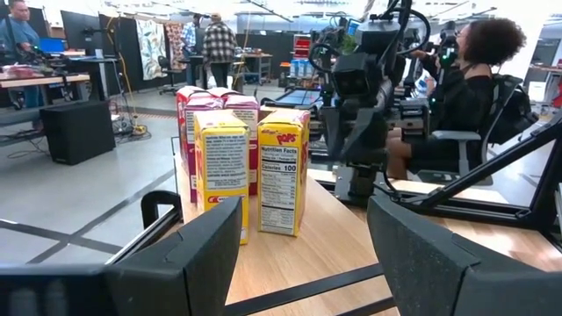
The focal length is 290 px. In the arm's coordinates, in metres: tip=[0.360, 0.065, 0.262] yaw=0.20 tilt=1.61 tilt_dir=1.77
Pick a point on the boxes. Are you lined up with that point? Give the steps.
Boxes: at (283, 167)
Spot straight below the gripper: below the image
Gap right in the image ≈ -0.009 m
Gap up in the image ≈ 0.160 m
Image right, in the arm's axes = (cos(yaw), sin(yaw)) = (cos(0.20), sin(0.20)) = (0.980, 0.199)
Image up, in the arm's axes = (-sin(yaw), cos(yaw)) = (-0.199, 0.980)
Move = gap right × image right + gap up × image up = -0.009 × (0.980, 0.199) + 0.160 × (-0.199, 0.980) = (-0.041, 0.155) m
New position = tip + move = (0.360, 0.065) + (-0.041, 0.155) = (0.319, 0.220) m
Distance to move = √((-0.041)² + 0.155²) = 0.160 m
Lined up (within 0.02 m)? 0.160 ≥ 0.02, so no
